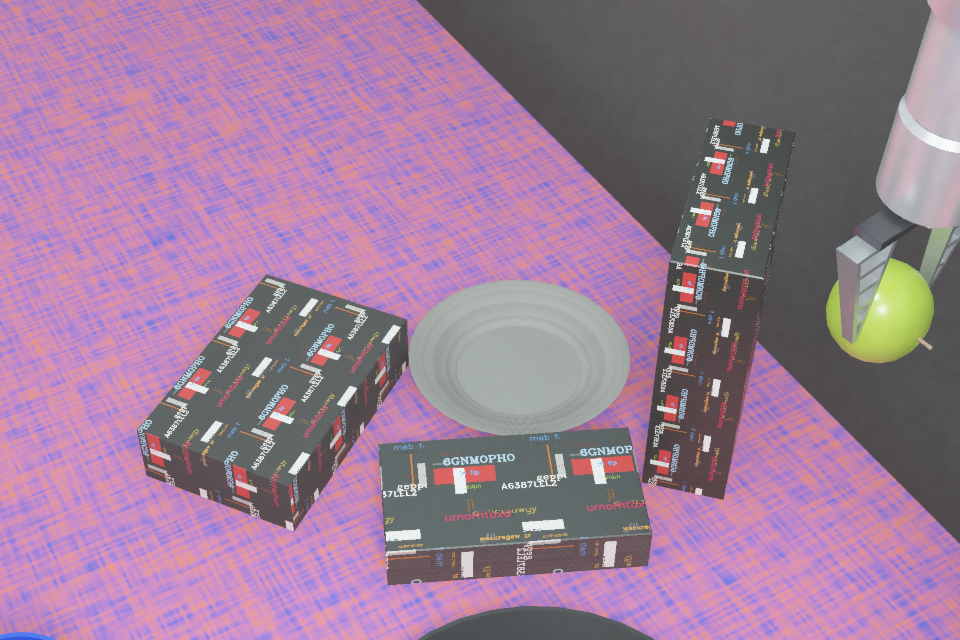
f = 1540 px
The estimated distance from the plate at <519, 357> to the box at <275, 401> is 0.203 m.
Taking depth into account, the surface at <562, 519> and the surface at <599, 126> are 0.623 m apart.
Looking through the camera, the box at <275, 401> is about 1.090 m away.
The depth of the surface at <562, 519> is 1.033 m.
